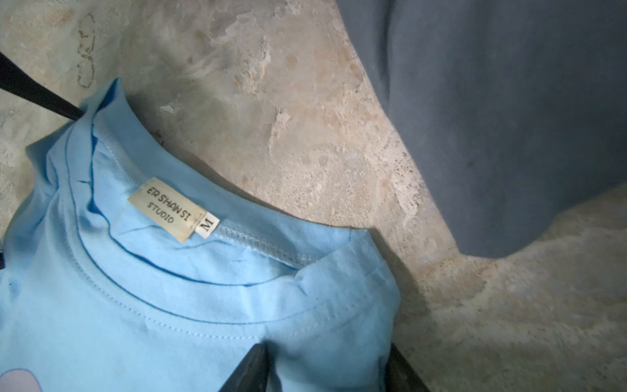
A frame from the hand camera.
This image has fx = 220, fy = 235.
Question: Depth of the neck label @ (x=166, y=210) from the viewer?
A. 41.3 inches
B. 19.4 inches
C. 9.1 inches
D. 4.3 inches
Answer: D. 4.3 inches

Question: What's the as-the-crow-flies distance from the spot at (x=135, y=365) to the neck label @ (x=166, y=210)?
A. 1.5 inches
B. 2.9 inches
Answer: B. 2.9 inches

Question: Which one is less deep in the scene, the spot at (x=200, y=123) or the spot at (x=481, y=365)?
A. the spot at (x=200, y=123)
B. the spot at (x=481, y=365)
Answer: B. the spot at (x=481, y=365)

Question: How far away does the spot at (x=318, y=233) sit from the point where this was shot?
A. 7.2 inches
B. 4.2 inches
Answer: B. 4.2 inches

Question: Judging by depth only, is the spot at (x=80, y=134) nearer to the viewer than the spot at (x=149, y=318)?
A. No
B. Yes
Answer: A. No

Question: Tell me the distance between the camera and the spot at (x=81, y=306).
A. 3.1 inches
B. 4.5 inches
Answer: B. 4.5 inches

Question: I'd like the distance from the camera to the spot at (x=135, y=365).
A. 4.3 inches
B. 2.8 inches
Answer: A. 4.3 inches

Question: how far the spot at (x=481, y=365) from the spot at (x=149, y=318)
A. 3.5 inches
B. 5.9 inches
Answer: B. 5.9 inches

